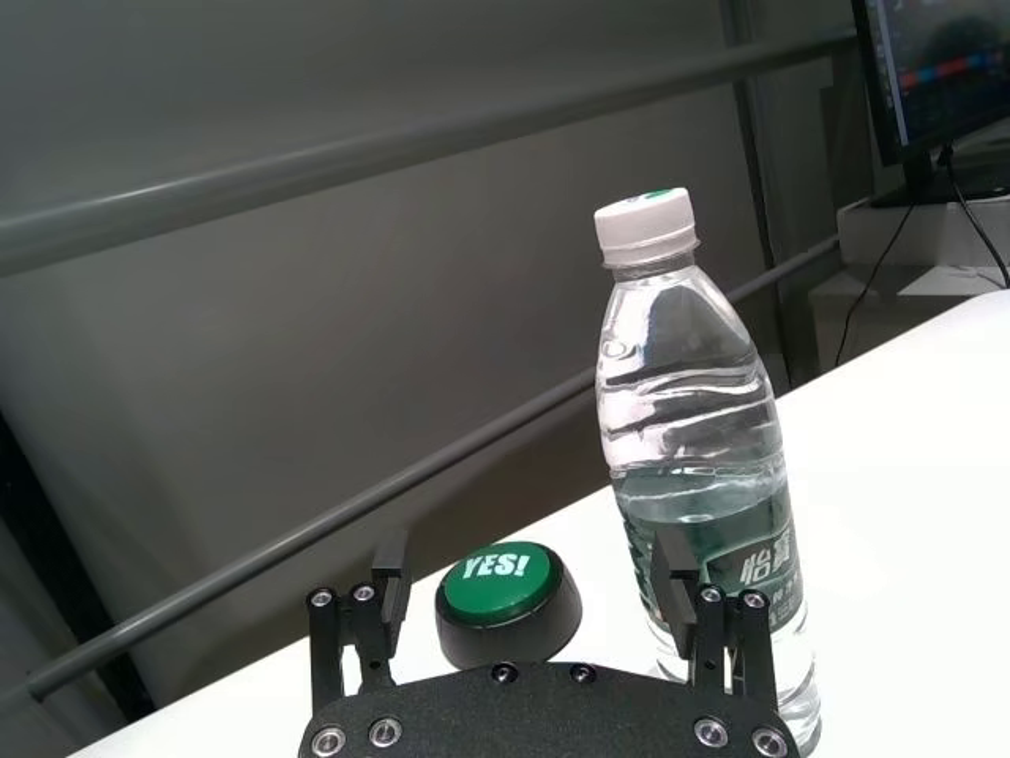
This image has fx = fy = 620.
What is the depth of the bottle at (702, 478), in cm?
21.2
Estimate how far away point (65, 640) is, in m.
0.660
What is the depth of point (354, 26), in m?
0.761
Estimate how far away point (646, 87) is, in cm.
79.7
